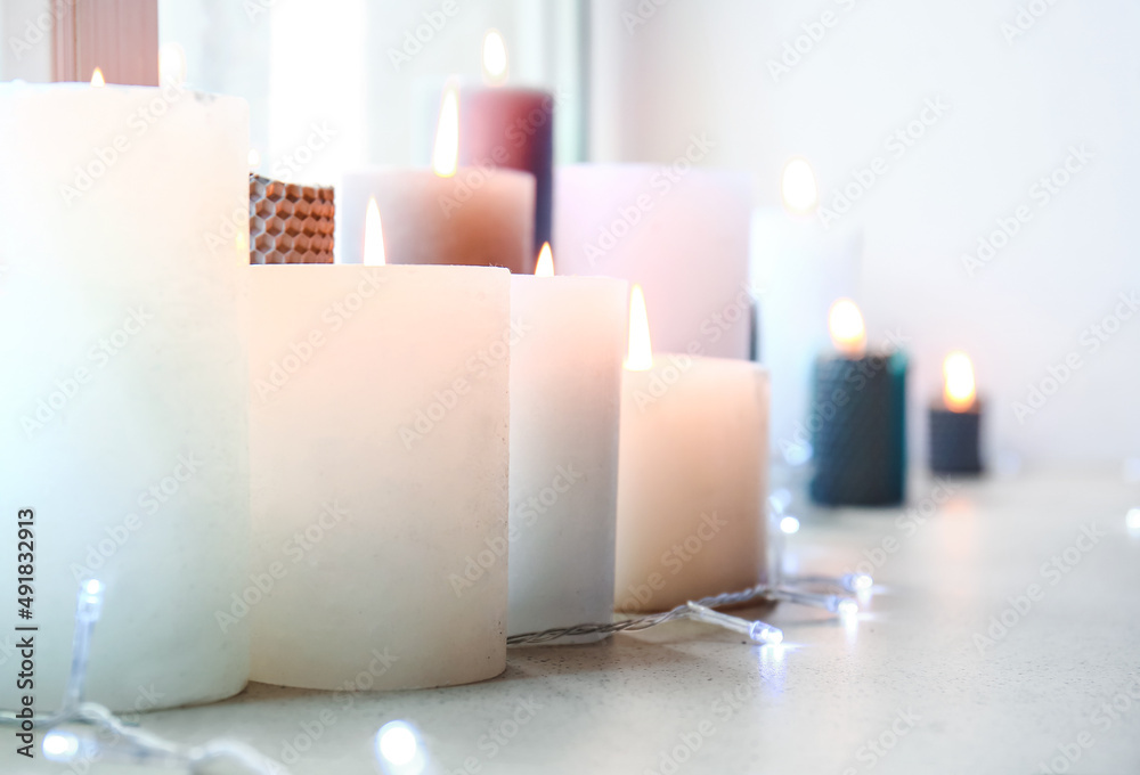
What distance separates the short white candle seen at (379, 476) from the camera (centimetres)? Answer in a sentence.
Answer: In camera coordinates, the short white candle seen at (379, 476) has a depth of 52.5 centimetres.
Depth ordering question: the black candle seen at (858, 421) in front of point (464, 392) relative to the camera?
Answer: nope
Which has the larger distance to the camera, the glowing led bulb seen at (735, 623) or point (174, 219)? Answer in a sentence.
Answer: Of the glowing led bulb seen at (735, 623) and point (174, 219), the more distant from the viewpoint is the glowing led bulb seen at (735, 623).
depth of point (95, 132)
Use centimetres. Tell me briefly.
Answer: Point (95, 132) lies at roughly 50.2 centimetres from the camera.
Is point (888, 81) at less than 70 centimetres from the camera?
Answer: nope
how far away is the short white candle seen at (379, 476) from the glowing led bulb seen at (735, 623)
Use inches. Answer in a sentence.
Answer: Taking depth into account, the glowing led bulb seen at (735, 623) and the short white candle seen at (379, 476) are 5.3 inches apart.
